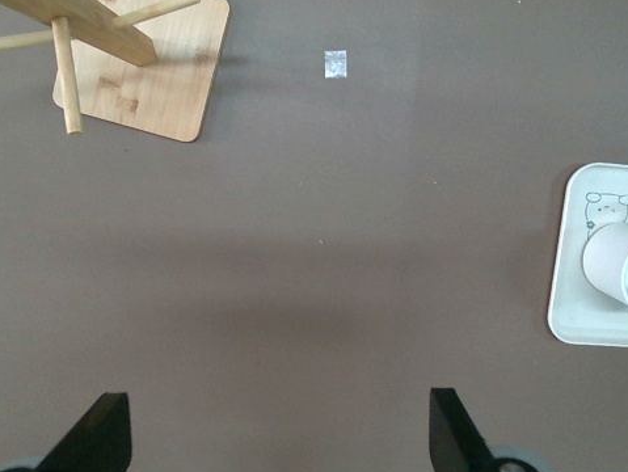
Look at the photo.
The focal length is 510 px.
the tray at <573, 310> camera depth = 61.6 centimetres
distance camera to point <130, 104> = 54.8 centimetres
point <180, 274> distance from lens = 59.0 centimetres
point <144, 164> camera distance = 56.6 centimetres
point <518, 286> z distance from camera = 61.1 centimetres
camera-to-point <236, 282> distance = 59.5 centimetres
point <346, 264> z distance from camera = 59.6 centimetres
